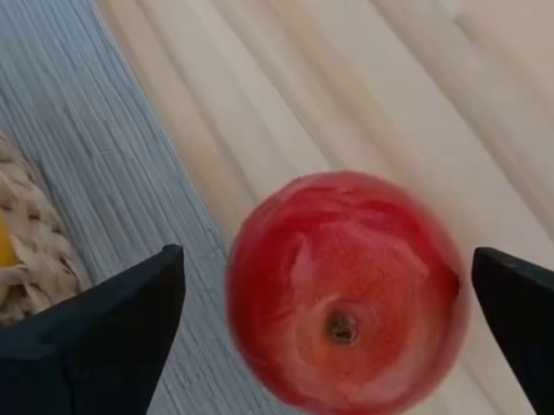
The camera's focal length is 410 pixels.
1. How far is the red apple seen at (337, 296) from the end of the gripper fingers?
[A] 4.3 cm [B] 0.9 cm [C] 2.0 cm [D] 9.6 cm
B
